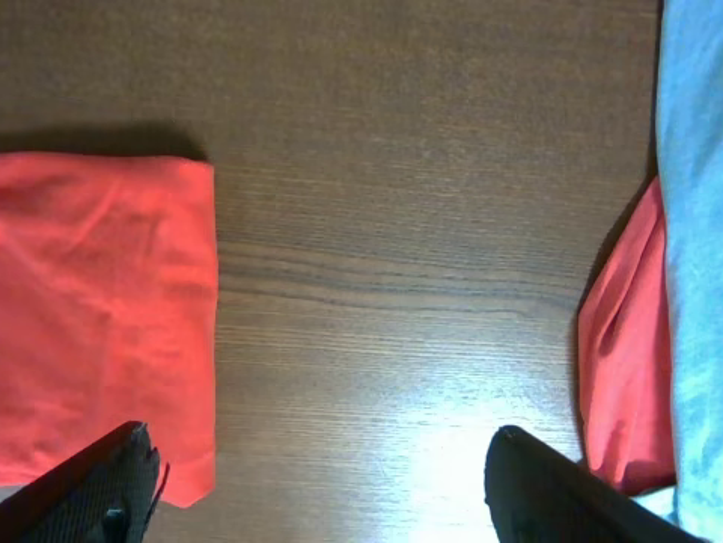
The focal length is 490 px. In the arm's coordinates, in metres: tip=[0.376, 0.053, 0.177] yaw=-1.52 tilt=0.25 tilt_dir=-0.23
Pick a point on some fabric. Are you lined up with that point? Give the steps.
Fabric: pixel (30, 257)
Going straight down, the gripper lands at: (298, 270)
Error right in the image ≈ -0.136 m
Error up in the image ≈ 0.011 m
Image right, in the arm's axes = (cos(yaw), sin(yaw)) = (cos(-1.52), sin(-1.52)) = (0.051, -0.999)
Image up, in the arm's axes = (-sin(yaw), cos(yaw)) = (0.999, 0.051)
Move = error right · image right + error up · image up = -0.136 · (0.051, -0.999) + 0.011 · (0.999, 0.051) = (0.004, 0.136) m
Goal = tip + move = (0.376, 0.053) + (0.004, 0.136) = (0.380, 0.189) m
Distance to move = √(0.004² + 0.136²) = 0.136 m
Lined up (within 0.02 m)? 0.136 ≥ 0.02, so no
